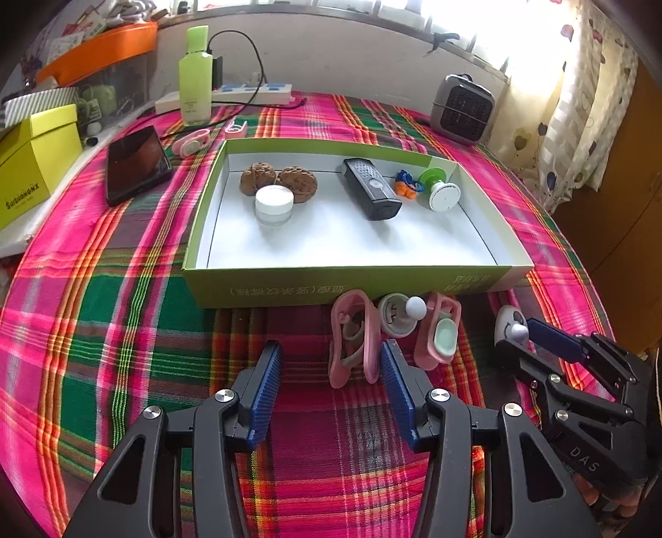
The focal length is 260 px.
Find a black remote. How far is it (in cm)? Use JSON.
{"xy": [377, 200], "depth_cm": 17.9}
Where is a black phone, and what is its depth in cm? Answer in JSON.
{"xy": [136, 165], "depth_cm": 18.9}
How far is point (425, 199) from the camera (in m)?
0.23
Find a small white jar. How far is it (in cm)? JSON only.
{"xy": [274, 200], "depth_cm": 16.4}
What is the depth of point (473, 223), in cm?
22.5
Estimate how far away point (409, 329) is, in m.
0.14
